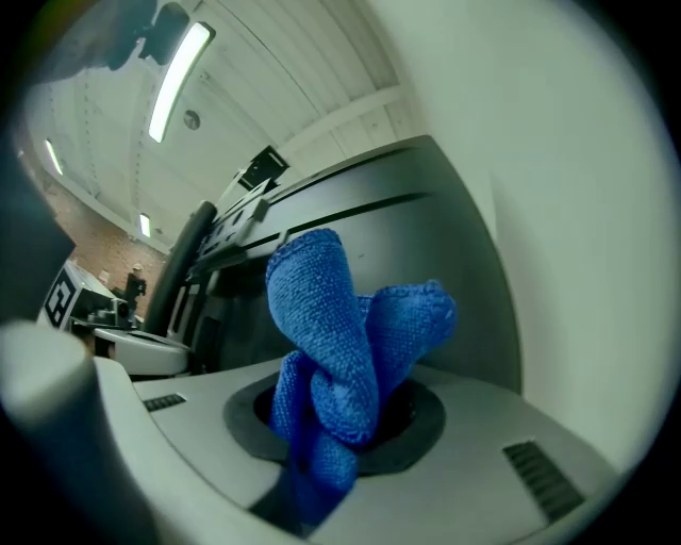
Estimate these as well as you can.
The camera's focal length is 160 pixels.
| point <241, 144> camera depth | 50.5 in |
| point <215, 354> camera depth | 9.2 in |
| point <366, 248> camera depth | 7.1 in |
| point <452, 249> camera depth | 5.2 in |
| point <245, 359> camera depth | 7.6 in |
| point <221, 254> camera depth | 7.2 in |
